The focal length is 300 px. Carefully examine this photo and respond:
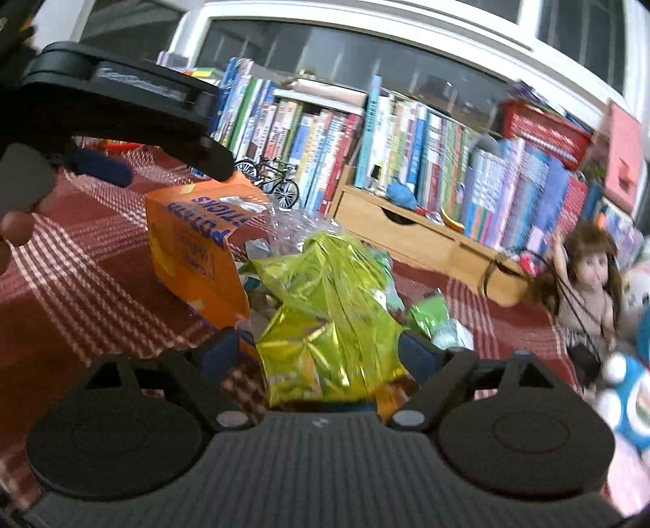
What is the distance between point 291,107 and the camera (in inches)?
23.60

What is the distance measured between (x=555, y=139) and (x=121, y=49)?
1192mm

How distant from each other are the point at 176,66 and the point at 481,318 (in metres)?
1.116

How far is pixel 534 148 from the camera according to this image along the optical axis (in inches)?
18.34

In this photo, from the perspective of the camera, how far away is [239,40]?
83.8 cm

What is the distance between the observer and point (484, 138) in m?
0.506

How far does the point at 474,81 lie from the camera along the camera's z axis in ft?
2.107

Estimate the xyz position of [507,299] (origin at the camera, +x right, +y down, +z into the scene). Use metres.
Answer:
(0.359, 0.077, 0.503)

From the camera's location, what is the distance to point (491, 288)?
514mm

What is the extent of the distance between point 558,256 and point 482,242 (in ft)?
0.526

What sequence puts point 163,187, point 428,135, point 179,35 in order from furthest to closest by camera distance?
point 179,35, point 428,135, point 163,187

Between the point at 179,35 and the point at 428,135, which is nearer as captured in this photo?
the point at 428,135

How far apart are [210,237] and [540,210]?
0.611 m

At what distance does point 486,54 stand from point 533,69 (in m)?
0.133

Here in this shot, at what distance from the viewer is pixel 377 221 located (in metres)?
0.574

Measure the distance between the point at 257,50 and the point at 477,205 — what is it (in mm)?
864

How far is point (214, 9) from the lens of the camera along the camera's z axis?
74.5cm

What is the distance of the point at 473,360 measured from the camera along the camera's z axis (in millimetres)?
80

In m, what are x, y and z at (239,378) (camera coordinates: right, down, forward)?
(-0.054, 0.078, 0.183)

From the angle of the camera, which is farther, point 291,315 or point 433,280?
point 433,280

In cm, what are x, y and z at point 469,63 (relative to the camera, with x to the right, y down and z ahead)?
(37.8, -50.1, 58.6)

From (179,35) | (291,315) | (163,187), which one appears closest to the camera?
(291,315)

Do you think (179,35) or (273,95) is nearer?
(273,95)
